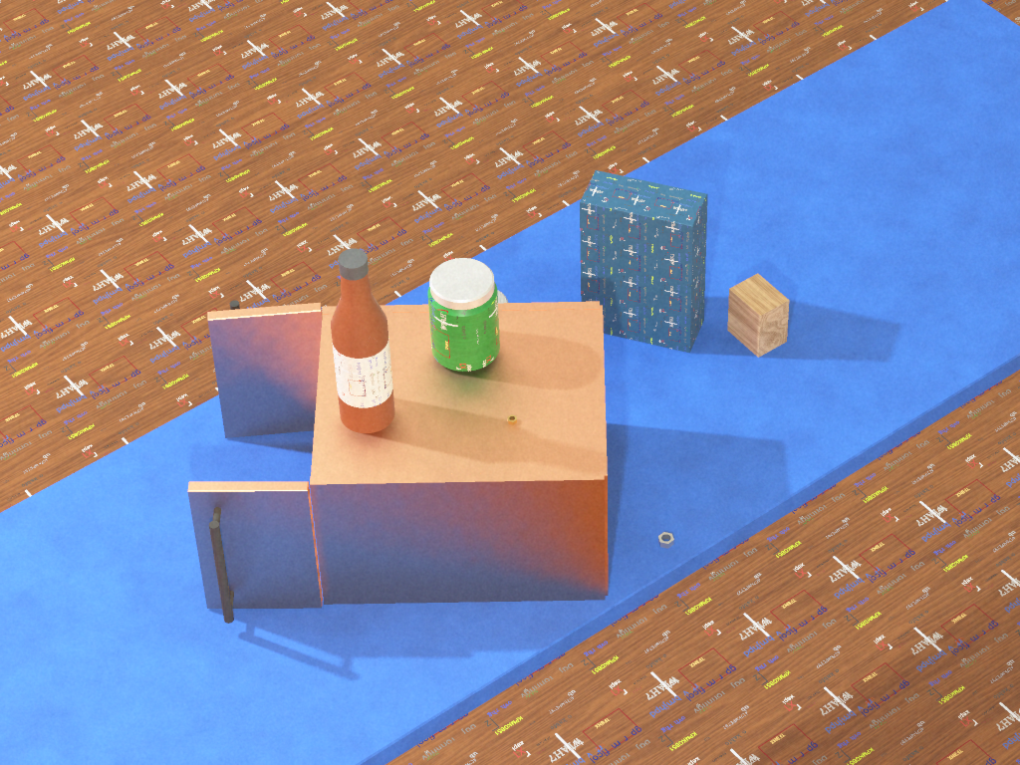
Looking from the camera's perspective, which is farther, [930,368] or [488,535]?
[930,368]

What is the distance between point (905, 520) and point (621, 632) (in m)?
0.48

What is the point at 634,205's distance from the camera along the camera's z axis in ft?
10.64

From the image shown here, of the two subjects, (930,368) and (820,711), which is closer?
(930,368)

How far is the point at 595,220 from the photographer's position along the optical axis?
3262mm

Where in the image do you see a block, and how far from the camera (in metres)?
(758, 315), 3.308 metres

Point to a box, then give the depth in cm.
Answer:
[644, 258], 327.7 cm

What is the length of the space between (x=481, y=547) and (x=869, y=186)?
0.84 metres

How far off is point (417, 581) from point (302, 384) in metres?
0.30

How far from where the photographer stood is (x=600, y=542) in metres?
3.03

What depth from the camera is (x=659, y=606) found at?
13.463 ft

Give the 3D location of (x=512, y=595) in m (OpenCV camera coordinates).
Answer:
(0.003, 0.236, 3.092)

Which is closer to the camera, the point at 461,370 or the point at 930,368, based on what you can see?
the point at 461,370

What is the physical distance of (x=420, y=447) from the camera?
117.97 inches

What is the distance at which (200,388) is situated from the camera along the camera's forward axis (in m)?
4.44

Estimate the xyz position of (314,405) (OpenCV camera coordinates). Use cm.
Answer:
(-22.9, 2.7, 325.8)

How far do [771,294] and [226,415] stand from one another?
0.66 m

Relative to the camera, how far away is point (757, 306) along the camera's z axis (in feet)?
10.88

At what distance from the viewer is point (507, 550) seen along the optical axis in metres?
3.04
